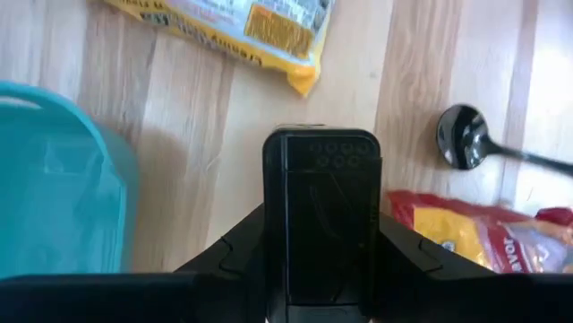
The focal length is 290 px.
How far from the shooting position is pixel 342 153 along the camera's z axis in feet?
0.248

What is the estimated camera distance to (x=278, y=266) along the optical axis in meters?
0.078

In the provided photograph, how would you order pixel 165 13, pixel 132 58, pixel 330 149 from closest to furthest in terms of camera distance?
1. pixel 330 149
2. pixel 165 13
3. pixel 132 58

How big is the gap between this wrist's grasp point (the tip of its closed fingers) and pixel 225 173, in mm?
73

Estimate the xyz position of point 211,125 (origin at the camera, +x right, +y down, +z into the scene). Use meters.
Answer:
(-0.043, -0.022, 0.163)

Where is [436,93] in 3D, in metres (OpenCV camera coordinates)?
(0.095, -0.045, 0.184)

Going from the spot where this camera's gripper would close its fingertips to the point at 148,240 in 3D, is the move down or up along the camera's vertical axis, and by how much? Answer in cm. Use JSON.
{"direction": "down", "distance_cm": 2.3}

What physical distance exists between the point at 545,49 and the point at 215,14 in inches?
8.62

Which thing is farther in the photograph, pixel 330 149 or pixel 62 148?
pixel 62 148

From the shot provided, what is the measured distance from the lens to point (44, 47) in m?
0.149

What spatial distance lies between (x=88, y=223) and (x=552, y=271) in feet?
0.806

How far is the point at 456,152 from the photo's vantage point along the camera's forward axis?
0.170m

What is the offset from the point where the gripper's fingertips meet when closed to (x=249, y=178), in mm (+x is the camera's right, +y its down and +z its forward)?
(-32, -11, 57)

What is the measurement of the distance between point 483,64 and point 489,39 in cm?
1.7

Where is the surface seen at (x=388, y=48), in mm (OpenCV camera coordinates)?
(62, -71, 179)

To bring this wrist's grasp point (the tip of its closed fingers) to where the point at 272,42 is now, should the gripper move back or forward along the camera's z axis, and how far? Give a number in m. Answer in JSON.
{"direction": "forward", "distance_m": 0.025}

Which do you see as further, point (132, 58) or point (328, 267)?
point (132, 58)

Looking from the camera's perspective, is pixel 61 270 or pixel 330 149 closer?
pixel 330 149

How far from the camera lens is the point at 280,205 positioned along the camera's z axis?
77 mm

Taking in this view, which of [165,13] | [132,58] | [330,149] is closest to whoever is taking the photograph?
[330,149]

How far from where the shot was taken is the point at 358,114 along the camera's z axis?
0.579 feet

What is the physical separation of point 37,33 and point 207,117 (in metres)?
0.095

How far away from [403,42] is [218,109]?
12.1cm

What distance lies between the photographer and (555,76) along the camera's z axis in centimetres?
19.7

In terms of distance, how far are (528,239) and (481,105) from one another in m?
0.086

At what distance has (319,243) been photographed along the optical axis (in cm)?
7.7

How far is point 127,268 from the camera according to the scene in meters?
0.150
